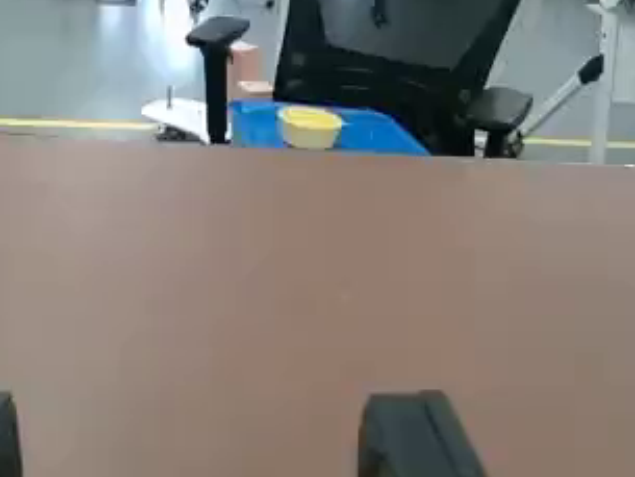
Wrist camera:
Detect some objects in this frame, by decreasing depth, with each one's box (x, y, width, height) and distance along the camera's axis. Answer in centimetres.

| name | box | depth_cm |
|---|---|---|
| cardboard box | [227, 42, 37, 58] | 251.1 |
| cardboard box | [233, 81, 40, 19] | 222.6 |
| blue plastic tray | [231, 100, 198, 56] | 148.8 |
| yellow bowl | [279, 106, 65, 44] | 140.0 |

